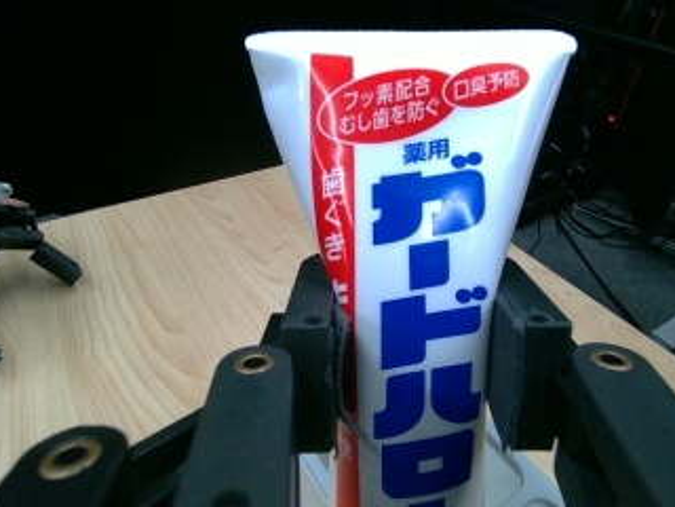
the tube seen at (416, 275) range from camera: 78 millimetres
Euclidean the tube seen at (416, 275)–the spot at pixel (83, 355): 359 millimetres
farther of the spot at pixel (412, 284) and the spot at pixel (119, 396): the spot at pixel (119, 396)
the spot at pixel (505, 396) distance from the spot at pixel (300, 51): 65 millimetres
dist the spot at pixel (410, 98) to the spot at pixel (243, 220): 457 millimetres
